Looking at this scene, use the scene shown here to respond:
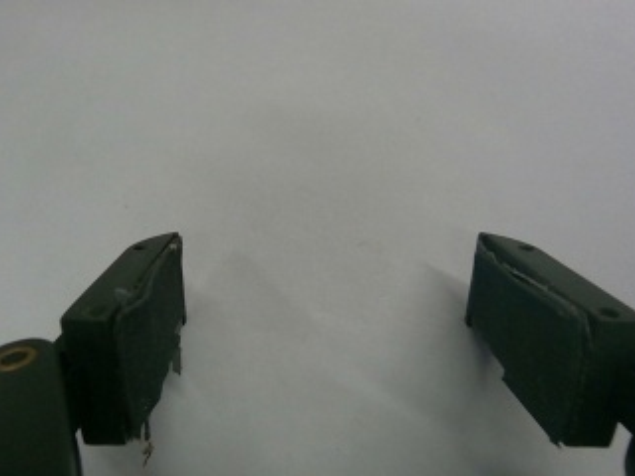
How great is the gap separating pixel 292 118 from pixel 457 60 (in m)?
0.068

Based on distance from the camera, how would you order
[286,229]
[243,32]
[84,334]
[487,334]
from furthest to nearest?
[243,32]
[286,229]
[487,334]
[84,334]

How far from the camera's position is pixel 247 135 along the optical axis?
13.7 cm

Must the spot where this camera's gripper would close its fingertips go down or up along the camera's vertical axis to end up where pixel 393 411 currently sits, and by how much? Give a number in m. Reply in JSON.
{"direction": "down", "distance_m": 0.031}

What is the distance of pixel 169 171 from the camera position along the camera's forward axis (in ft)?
0.424

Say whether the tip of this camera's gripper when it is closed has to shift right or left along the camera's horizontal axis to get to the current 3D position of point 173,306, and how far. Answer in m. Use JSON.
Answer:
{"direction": "left", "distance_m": 0.031}

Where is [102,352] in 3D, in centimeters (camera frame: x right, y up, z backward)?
(-3.1, -1.6, -5.9)

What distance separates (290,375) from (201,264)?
3.7 cm

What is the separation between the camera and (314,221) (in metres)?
0.121

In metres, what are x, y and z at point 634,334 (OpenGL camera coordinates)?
(0.044, -0.014, -0.063)

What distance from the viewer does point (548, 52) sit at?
0.557 feet

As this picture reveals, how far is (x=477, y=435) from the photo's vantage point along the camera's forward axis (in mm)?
97

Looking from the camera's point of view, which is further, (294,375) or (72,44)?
(72,44)

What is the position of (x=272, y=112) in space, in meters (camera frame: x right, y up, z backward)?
(-0.015, 0.042, -0.142)

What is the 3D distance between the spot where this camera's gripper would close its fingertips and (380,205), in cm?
2.7

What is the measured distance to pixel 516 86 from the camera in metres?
0.158

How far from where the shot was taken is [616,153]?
5.76 inches

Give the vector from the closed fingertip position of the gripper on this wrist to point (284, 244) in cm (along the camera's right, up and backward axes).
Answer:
(-1.1, 0.7, -0.5)

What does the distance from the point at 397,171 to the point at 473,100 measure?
4.5 cm

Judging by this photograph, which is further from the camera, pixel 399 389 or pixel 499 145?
pixel 499 145

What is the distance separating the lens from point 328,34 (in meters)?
0.165

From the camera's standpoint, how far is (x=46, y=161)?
0.129 meters

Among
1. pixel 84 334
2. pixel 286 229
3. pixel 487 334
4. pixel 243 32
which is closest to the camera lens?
pixel 84 334

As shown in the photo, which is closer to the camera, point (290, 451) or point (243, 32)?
point (290, 451)

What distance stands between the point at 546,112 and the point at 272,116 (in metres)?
0.094

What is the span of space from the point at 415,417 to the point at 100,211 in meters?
0.101

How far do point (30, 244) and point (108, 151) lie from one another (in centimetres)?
3.7
